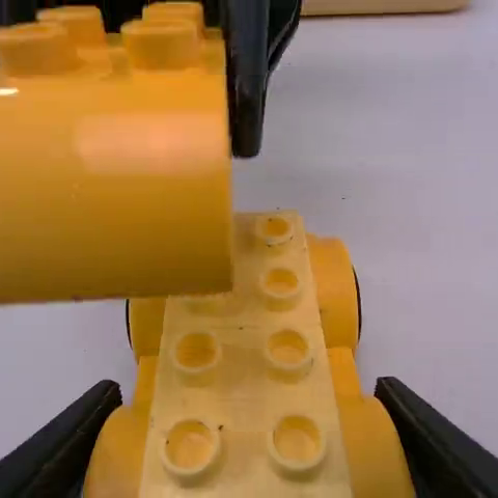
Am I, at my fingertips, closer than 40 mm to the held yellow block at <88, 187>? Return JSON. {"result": false}
